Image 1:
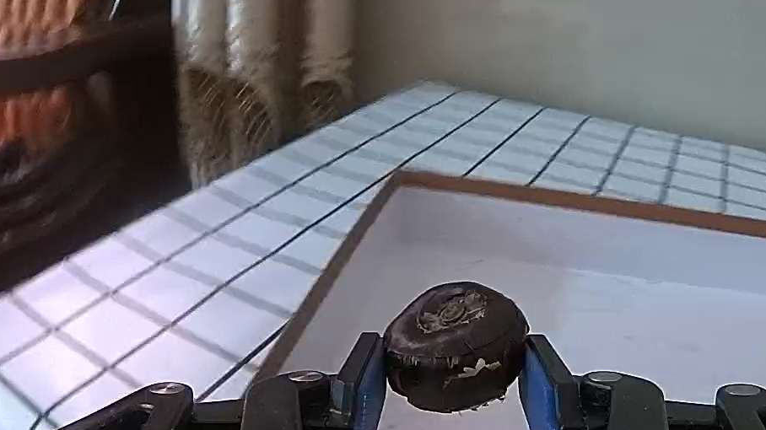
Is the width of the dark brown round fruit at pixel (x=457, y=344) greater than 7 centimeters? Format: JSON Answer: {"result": false}
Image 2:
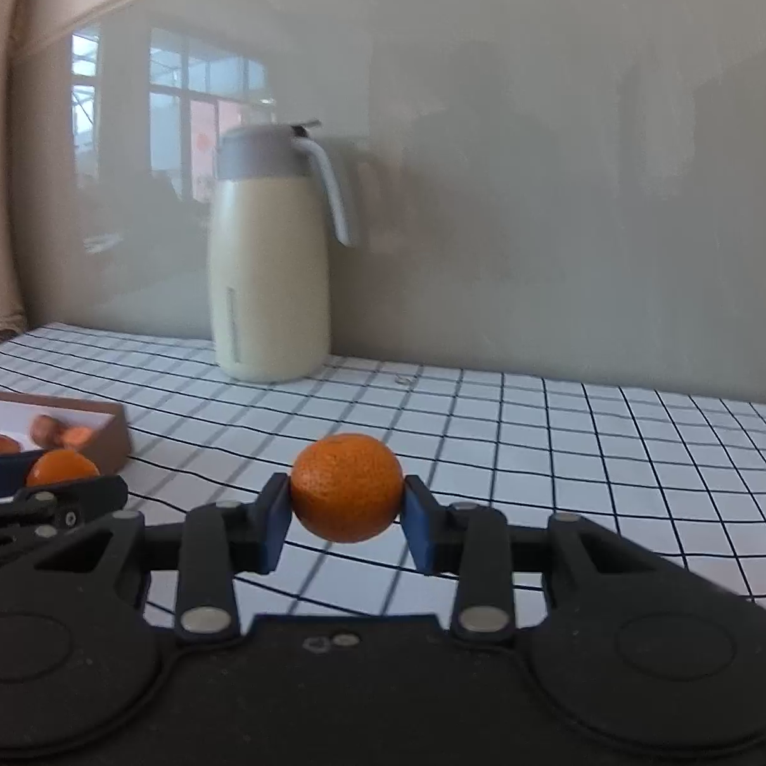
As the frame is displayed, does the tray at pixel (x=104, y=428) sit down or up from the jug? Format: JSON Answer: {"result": "down"}
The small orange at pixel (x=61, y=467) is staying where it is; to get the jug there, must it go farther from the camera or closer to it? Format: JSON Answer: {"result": "closer"}
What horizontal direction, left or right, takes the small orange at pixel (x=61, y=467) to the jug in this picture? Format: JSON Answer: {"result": "right"}
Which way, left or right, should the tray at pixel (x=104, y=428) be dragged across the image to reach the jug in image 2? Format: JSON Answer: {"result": "right"}
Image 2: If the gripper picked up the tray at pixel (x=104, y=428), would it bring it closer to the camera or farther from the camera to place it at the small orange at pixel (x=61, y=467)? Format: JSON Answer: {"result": "closer"}
